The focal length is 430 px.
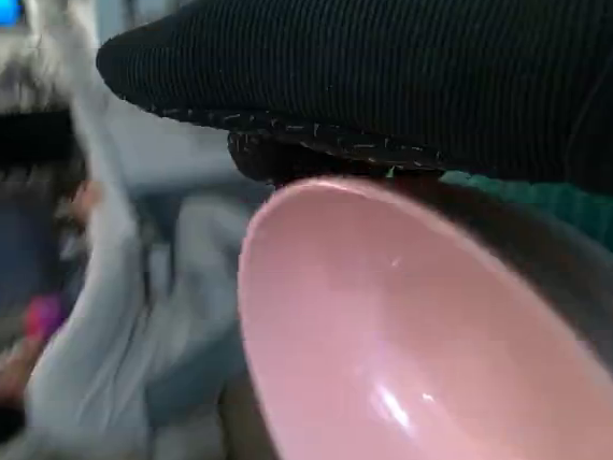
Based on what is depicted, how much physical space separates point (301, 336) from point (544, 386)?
72 millimetres

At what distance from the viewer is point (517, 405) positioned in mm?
117

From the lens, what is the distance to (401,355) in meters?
0.146

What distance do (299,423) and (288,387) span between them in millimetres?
14

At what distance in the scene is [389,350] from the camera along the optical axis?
0.148 m

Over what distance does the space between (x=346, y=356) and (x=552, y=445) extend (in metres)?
0.064

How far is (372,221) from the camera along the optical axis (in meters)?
0.117

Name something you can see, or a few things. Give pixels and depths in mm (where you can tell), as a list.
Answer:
- bowl (408, 368): 146 mm
- glove (386, 76)

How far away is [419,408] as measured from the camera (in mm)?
146

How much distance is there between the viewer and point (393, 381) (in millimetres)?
150

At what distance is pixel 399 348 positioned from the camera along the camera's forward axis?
14.6 cm

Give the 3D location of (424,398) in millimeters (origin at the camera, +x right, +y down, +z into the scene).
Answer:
(39, 57, 145)

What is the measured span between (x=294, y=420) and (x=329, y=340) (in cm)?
3.3

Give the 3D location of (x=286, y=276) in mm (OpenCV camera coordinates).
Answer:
(-6, 14, 132)

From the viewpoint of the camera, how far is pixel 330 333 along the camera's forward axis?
14.7 centimetres
